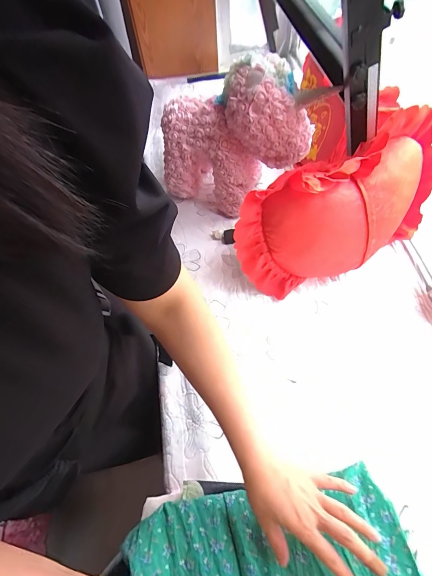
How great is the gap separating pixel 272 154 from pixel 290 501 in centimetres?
61.5

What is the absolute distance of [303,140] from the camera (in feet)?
2.11

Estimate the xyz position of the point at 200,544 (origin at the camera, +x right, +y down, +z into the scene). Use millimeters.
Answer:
(-20, 331, 399)

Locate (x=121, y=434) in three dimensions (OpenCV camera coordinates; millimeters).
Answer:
(-179, 277, 584)

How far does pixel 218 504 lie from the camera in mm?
432

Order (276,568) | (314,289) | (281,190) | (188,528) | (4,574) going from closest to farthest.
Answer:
(4,574)
(276,568)
(188,528)
(281,190)
(314,289)

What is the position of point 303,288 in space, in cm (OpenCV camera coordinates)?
(20.3, 0.1, 72.0)

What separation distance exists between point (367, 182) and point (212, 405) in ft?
1.57

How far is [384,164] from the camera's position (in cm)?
57.2

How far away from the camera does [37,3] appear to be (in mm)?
148

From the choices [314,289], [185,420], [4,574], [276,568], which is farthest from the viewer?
[314,289]

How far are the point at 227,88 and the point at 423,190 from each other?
458 mm

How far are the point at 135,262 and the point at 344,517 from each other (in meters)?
0.37

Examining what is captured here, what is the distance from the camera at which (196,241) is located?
0.80m

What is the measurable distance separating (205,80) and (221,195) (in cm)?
64.9

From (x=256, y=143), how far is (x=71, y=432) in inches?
23.86

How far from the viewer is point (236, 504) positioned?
1.397 feet

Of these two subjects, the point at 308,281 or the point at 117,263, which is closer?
the point at 117,263

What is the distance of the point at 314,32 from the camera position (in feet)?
1.99

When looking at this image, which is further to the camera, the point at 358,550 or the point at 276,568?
the point at 276,568

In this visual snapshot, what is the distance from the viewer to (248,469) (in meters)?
0.36

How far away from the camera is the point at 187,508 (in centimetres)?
43.1

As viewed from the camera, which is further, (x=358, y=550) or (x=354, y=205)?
(x=354, y=205)
